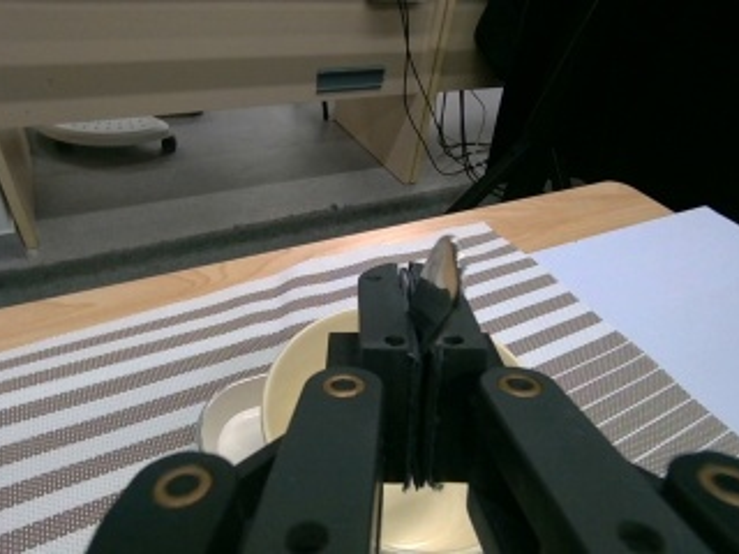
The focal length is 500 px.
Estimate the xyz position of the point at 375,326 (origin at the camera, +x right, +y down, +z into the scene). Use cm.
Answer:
(0.1, 0.9, 8.7)

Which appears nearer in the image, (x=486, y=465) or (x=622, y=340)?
(x=486, y=465)

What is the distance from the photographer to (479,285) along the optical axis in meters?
0.38

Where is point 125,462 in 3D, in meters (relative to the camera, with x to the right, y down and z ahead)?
(-0.119, 0.090, 0.239)

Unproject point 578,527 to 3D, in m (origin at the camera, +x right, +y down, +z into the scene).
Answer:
(0.020, 0.024, 0.048)

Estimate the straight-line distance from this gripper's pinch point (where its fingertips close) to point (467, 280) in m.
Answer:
0.28

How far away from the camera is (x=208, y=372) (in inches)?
11.26

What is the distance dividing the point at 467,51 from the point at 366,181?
0.51 m

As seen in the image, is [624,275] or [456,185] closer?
[624,275]

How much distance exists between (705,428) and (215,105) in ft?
4.14

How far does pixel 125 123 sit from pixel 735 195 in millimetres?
1650

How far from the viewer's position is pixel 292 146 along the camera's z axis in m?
1.83

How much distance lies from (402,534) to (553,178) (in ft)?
4.75

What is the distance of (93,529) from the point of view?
21.4cm

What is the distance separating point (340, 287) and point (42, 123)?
3.607 feet

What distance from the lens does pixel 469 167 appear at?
186.3 centimetres

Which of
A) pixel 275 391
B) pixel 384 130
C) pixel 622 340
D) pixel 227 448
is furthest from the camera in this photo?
pixel 384 130

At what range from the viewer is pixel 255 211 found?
1486 millimetres

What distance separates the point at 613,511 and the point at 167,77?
1338mm

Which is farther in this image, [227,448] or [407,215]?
[407,215]

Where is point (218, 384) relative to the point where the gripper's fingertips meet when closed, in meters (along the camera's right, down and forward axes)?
(-0.092, 0.053, 0.168)

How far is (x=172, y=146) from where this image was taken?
5.515 ft

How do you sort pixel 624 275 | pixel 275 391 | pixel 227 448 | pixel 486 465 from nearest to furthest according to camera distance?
pixel 486 465
pixel 275 391
pixel 227 448
pixel 624 275

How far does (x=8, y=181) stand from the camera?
111.0cm

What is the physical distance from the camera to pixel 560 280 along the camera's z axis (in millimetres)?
403

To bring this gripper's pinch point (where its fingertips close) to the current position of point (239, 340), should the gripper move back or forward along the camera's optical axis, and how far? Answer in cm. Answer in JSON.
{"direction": "forward", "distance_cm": 19.5}

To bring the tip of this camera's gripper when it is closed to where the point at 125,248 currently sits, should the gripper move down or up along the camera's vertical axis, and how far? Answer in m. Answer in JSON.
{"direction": "up", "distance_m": 0.083}
